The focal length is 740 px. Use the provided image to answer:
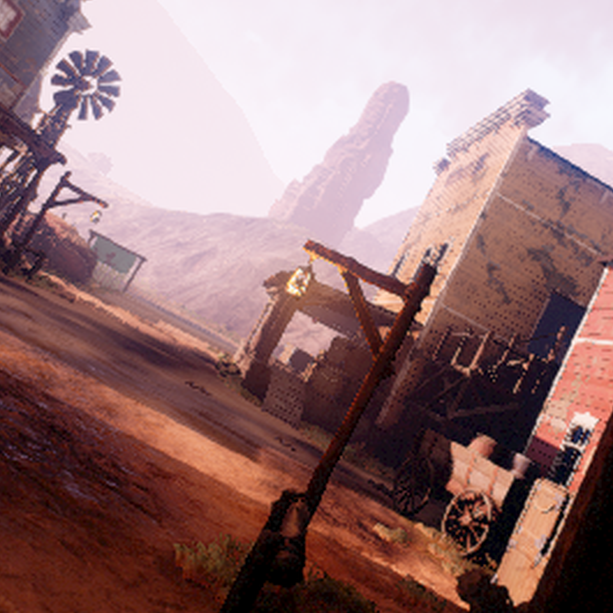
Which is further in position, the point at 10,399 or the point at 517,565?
the point at 517,565

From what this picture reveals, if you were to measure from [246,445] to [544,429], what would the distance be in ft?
23.6

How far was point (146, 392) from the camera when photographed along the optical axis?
1350 cm

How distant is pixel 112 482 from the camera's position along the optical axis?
7441 millimetres

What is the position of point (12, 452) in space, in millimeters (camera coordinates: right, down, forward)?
(-2425, 1187, 6888)

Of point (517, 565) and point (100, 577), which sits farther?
point (517, 565)

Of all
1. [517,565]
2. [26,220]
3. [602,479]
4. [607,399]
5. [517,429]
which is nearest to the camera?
[602,479]

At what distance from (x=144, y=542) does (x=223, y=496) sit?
9.23 ft

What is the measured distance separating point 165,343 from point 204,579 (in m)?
19.6

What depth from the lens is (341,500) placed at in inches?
499

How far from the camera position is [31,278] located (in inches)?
891

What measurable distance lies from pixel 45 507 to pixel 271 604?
1857 millimetres

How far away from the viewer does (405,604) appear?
8251 mm

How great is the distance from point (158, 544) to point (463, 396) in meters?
15.2

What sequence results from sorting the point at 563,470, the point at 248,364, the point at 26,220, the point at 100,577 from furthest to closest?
the point at 26,220 > the point at 248,364 > the point at 563,470 > the point at 100,577

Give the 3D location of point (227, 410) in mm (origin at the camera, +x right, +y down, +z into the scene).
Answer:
(-1554, 2144, 16626)

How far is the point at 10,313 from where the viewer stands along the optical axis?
576 inches

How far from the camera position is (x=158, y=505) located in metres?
7.44

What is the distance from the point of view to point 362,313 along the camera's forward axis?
8.86m

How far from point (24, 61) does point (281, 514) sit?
22332 mm

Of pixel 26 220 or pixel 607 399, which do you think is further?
pixel 26 220

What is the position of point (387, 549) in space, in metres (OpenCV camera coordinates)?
(1.20, 3.32, 10.66)

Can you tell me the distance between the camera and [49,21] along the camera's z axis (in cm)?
2404
